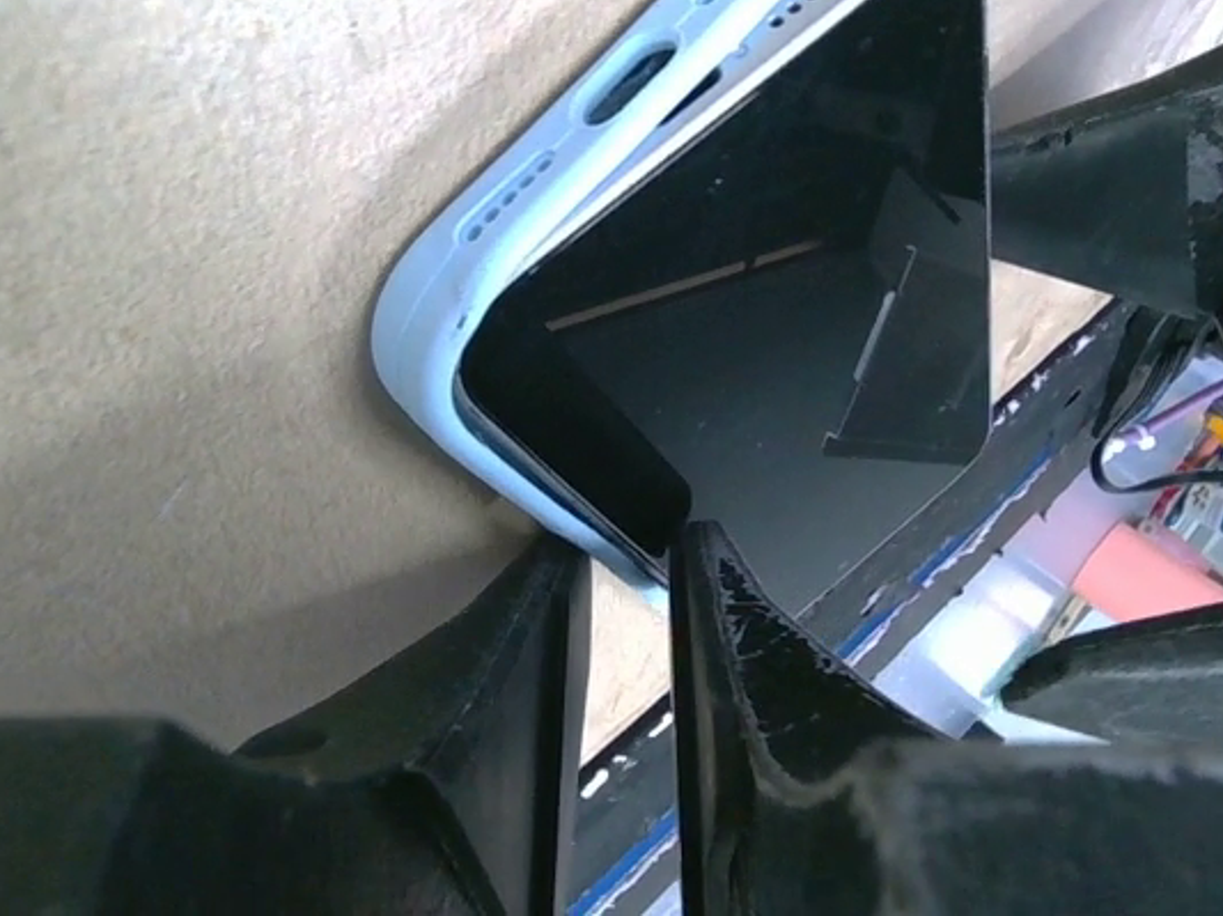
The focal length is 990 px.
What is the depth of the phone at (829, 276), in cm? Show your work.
Actual size ~ 7.6 cm
Edge pixels: (568, 535), (986, 122)
Size in pixels = sqrt((986 - 568)**2 + (535 - 122)**2) = 588 px
Distance from the camera = focal length * actual size / size in pixels = 990 * 7.6 / 588 = 12.8 cm
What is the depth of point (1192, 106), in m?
0.150
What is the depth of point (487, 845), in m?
0.073
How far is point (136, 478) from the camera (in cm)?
8.7
